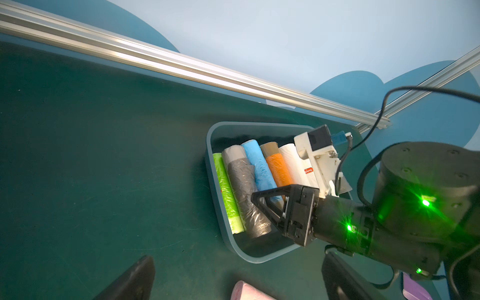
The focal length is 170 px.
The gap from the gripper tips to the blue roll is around 8in.
